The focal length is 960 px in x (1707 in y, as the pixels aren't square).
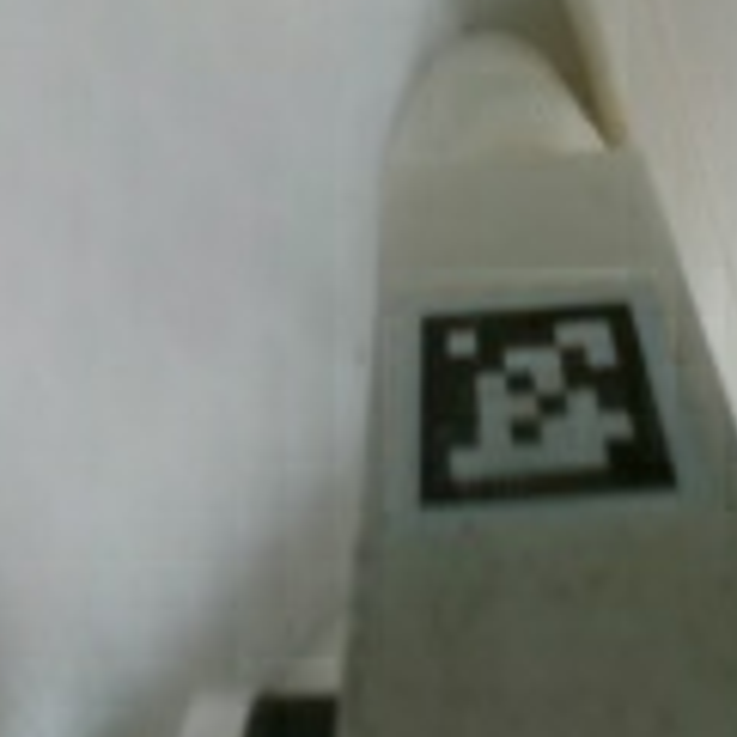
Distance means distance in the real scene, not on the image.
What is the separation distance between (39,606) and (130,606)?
0.043 feet

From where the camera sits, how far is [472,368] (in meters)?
0.080

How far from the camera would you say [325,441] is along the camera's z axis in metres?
0.153

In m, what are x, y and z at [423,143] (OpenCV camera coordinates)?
(0.007, -0.017, 0.132)

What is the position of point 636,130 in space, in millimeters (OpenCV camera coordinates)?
(34, -17, 119)

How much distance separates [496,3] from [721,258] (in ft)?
0.131

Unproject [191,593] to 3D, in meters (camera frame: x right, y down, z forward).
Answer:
(-0.027, 0.020, 0.157)

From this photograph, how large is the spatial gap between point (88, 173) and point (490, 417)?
0.279 ft

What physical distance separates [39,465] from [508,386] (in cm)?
9.5

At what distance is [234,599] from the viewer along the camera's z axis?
158mm

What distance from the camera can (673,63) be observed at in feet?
0.386

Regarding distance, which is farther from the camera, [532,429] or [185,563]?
[185,563]

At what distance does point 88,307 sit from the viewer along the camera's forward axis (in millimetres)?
147

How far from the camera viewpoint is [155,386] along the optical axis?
5.90 inches

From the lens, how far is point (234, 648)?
15.9 centimetres

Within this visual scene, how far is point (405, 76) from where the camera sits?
0.142 metres

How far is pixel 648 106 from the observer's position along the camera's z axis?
4.67 inches

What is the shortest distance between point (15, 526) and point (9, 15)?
43 millimetres

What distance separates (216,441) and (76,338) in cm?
2.2

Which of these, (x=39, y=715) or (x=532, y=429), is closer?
(x=532, y=429)
